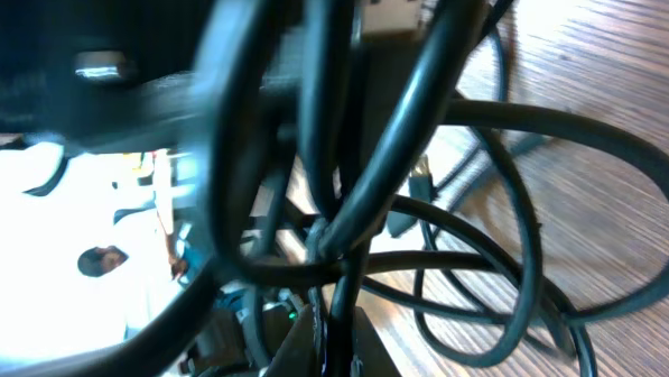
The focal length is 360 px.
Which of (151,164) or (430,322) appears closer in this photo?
(430,322)

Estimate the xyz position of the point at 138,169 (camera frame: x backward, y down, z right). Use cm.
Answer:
(-228.8, -11.7, -124.0)

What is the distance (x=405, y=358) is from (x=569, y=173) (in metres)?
0.219

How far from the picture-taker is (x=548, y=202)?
196 mm

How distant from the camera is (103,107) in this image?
7.7 centimetres

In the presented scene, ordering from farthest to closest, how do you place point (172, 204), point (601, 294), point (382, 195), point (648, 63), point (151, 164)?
1. point (151, 164)
2. point (172, 204)
3. point (601, 294)
4. point (648, 63)
5. point (382, 195)

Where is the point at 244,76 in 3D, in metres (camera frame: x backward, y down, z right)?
(-0.064, -0.020, -0.016)

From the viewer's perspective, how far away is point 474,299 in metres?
0.247

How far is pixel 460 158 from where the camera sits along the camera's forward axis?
0.240 metres

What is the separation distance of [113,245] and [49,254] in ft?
1.639

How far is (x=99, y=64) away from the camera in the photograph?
0.076 m

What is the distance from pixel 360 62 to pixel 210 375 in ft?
1.171

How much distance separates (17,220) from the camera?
7.324ft

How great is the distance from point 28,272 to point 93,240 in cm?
43.4

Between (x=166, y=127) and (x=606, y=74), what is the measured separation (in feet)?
0.615

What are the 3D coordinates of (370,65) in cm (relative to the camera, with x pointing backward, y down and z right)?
(-7.3, -2.5, 0.7)

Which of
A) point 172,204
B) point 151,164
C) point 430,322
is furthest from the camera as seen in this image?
point 151,164

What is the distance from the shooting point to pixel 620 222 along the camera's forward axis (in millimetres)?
170

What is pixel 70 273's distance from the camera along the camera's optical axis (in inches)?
97.35

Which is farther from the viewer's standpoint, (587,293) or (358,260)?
(587,293)

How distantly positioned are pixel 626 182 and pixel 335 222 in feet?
0.521

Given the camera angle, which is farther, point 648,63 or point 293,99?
point 648,63

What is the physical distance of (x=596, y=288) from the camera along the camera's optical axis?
0.183 m
